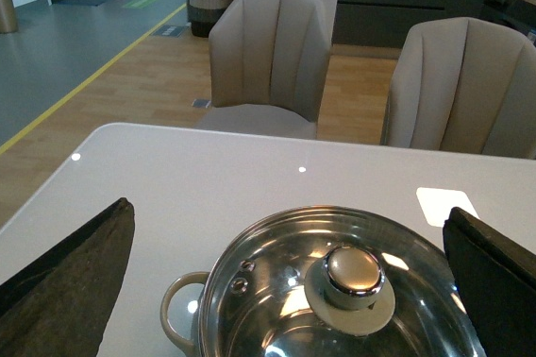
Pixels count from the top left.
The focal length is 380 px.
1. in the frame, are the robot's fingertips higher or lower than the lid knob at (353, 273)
higher
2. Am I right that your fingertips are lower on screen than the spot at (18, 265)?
no
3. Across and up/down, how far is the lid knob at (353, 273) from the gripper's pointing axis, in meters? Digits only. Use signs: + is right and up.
0.065, -0.156
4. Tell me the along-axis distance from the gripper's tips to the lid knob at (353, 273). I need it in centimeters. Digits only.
11.0
